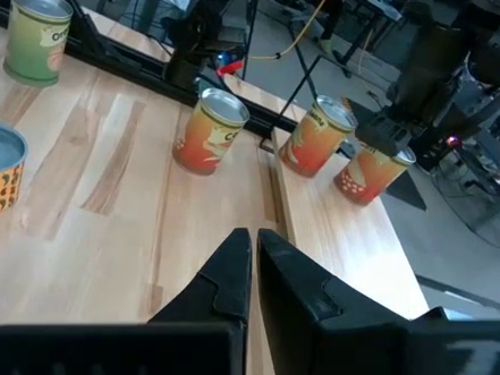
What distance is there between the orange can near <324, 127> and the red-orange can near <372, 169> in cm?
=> 10.0
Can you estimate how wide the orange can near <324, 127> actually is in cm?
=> 6.2
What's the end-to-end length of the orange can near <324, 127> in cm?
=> 11.2
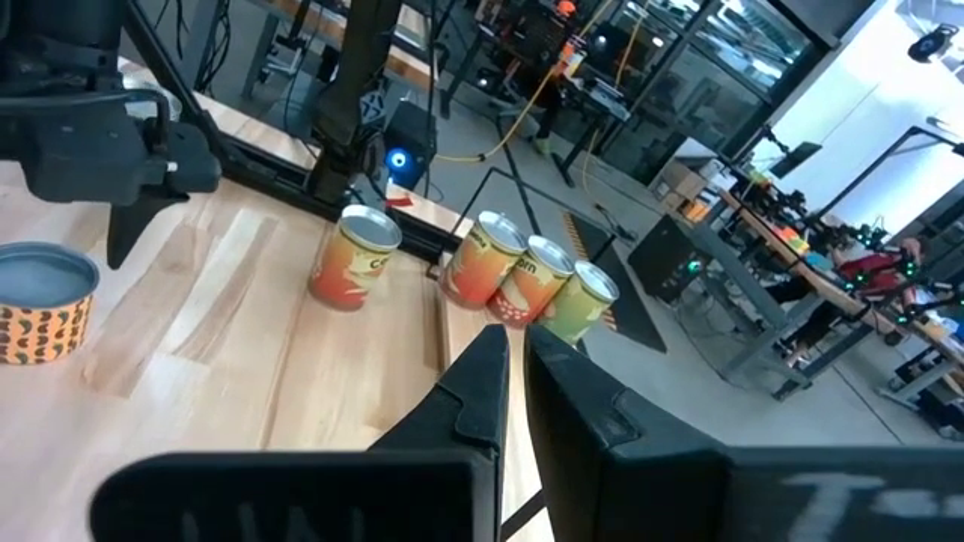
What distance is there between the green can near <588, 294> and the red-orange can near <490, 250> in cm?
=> 13.1
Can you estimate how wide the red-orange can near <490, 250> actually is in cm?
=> 6.0
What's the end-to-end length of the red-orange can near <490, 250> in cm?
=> 11.2
